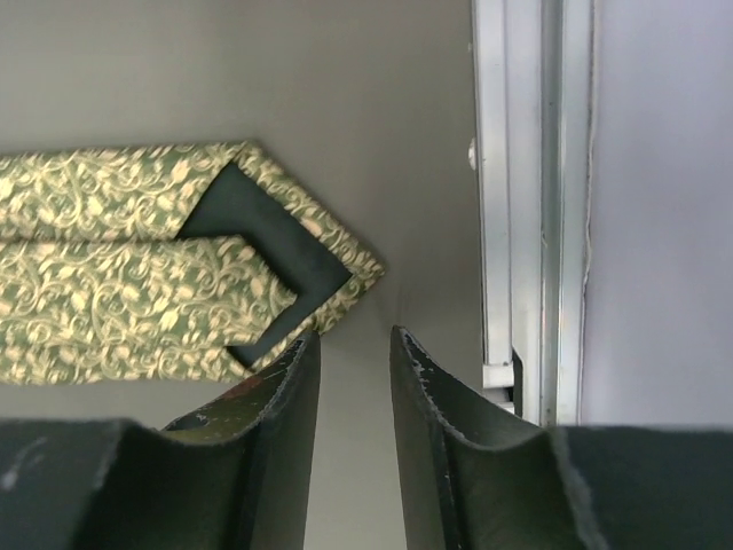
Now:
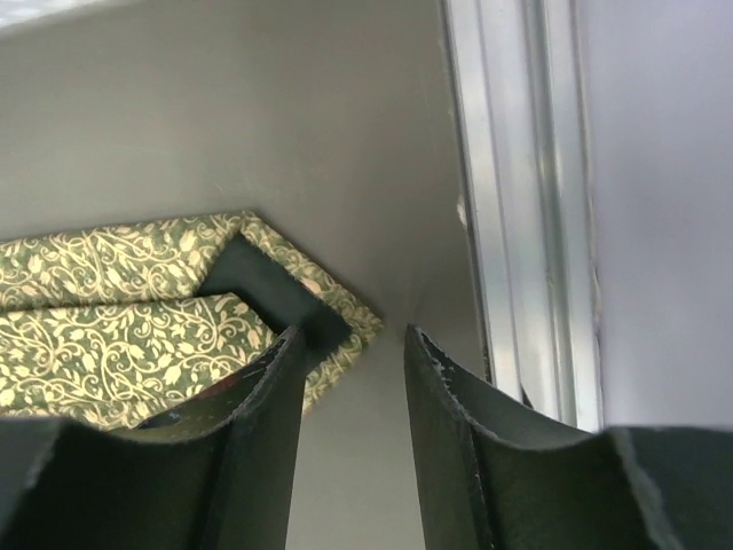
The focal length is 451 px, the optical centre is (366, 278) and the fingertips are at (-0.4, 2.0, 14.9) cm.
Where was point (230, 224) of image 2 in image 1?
[228, 156]
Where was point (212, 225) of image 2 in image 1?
[208, 155]
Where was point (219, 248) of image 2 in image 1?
[213, 180]
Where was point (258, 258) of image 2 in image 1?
[255, 195]
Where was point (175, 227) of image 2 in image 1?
[167, 156]
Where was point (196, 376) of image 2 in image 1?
[193, 323]
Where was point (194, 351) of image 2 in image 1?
[192, 296]
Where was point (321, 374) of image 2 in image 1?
[315, 321]
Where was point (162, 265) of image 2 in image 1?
[150, 197]
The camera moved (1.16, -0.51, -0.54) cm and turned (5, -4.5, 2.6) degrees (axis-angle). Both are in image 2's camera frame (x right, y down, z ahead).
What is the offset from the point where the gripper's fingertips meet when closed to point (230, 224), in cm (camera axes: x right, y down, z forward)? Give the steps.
In image 1: (228, 156)
Lens distortion: small
Corrected for the turn = (228, 156) rotated by (-5, 4.5, -2.6) degrees = (264, 205)
Parallax in x = 264 - 230 = 34 px
Pixels from centre = 264 - 366 = -102 px
Depth = (focal length · move right - pixels from centre · move ahead) / parallax = (451 · 1.16 - (-102) · (-0.54)) / 34 = (523.16 - 55.08) / 34 = 468.08 / 34 = 13.8 cm
Right of the camera = (x - centre x) · depth / focal length = (230 - 366) · 13.8 / 451 = -4.2 cm
Down from the camera = (y - centre y) · depth / focal length = (224 - 278) · 13.8 / 451 = -1.7 cm
Offset = (right, down, depth) - fingertips = (-4.2, -1.7, 13.8) - (-0.4, 2.0, 14.9) = (-3.8, -3.7, -1.1) cm
Is that point where the fingertips would close? no
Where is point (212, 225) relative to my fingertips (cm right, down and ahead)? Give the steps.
In image 1: (208, 155)
Lens distortion: small
Corrected for the turn = (208, 155) rotated by (-5, 4.5, -2.6) degrees = (245, 205)
Parallax in x = 245 - 212 = 33 px
Pixels from centre = 245 - 366 = -121 px
Depth = (focal length · move right - pixels from centre · move ahead) / parallax = (451 · 1.16 - (-121) · (-0.54)) / 33 = (523.16 - 65.34) / 33 = 457.82 / 33 = 13.9 cm
Right of the camera = (x - centre x) · depth / focal length = (212 - 366) · 13.9 / 451 = -4.7 cm
Down from the camera = (y - centre y) · depth / focal length = (225 - 278) · 13.9 / 451 = -1.6 cm
Offset = (right, down, depth) - fingertips = (-4.7, -1.6, 13.9) - (-0.4, 2.0, 14.9) = (-4.3, -3.6, -1.0) cm
Is that point where the fingertips would close? no
